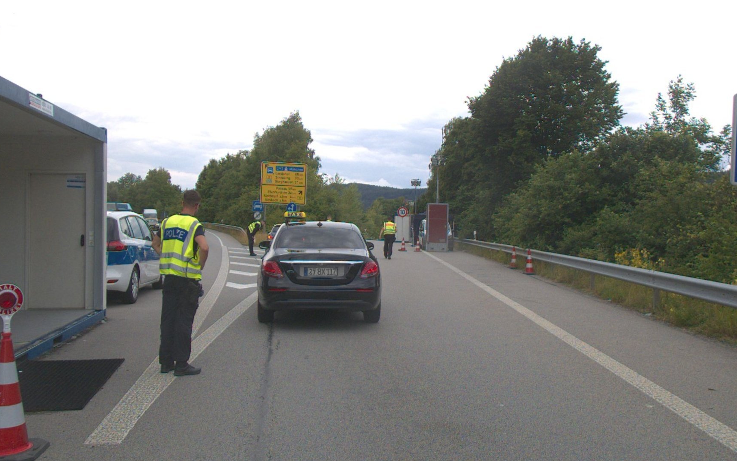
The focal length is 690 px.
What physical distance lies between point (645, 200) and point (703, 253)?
6.43 metres

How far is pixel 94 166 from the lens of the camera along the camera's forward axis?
415 inches

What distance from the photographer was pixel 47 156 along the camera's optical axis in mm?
10453

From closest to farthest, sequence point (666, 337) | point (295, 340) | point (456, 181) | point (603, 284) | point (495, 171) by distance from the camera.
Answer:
point (295, 340) < point (666, 337) < point (603, 284) < point (495, 171) < point (456, 181)

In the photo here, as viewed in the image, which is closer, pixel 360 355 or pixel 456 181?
pixel 360 355

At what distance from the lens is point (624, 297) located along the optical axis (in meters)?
14.0

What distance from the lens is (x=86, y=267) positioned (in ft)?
34.8

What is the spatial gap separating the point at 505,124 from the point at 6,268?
33.9m

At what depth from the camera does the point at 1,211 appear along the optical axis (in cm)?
1037

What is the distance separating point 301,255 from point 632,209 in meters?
14.9

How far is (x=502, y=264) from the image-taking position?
27.1 m

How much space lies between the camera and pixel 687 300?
1127cm

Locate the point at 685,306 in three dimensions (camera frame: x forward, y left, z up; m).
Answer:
(11.69, -5.34, -1.21)

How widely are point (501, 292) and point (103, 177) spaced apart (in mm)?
8886

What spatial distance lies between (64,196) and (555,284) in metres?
12.2

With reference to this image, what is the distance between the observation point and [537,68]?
3999 centimetres

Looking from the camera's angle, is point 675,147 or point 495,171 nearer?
point 675,147

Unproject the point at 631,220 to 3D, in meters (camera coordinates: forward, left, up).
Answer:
(18.67, -7.10, 0.26)

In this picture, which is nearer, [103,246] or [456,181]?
[103,246]

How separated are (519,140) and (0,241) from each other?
32.0 meters

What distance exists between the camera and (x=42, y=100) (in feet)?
24.7

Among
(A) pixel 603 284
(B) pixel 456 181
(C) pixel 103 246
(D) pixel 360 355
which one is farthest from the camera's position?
(B) pixel 456 181

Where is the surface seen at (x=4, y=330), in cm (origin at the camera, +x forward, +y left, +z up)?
(1034, 544, -142)
